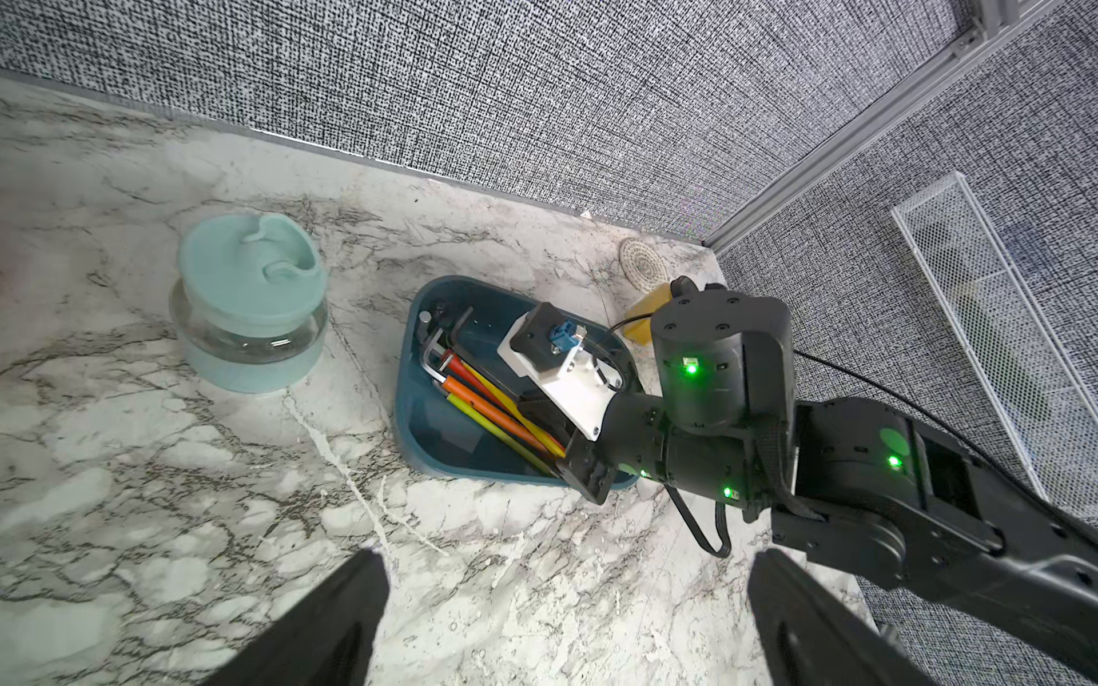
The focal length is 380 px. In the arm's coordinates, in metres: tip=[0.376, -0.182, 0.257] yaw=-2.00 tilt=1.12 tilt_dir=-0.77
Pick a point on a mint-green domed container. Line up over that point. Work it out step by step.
Mint-green domed container: at (249, 308)
Spot straight below the gripper: (363, 586)
Gap right in the image ≈ -0.105 m
Gap up in the image ≈ 0.117 m
Image right, in the arm's axes = (cos(yaw), sin(yaw)) = (cos(-2.00), sin(-2.00)) = (-0.416, -0.909)
Image up, in the arm's axes = (-sin(yaw), cos(yaw)) = (0.909, -0.416)
Move = gap right · image right + gap up · image up = -0.105 · (-0.416, -0.909) + 0.117 · (0.909, -0.416) = (0.150, 0.047) m
New position = tip + move = (0.376, -0.182) + (0.150, 0.047) = (0.526, -0.135) m
Distance to move = √(0.150² + 0.047²) = 0.157 m
Lined up already (within 0.02 m)? 0.157 ≥ 0.02, so no
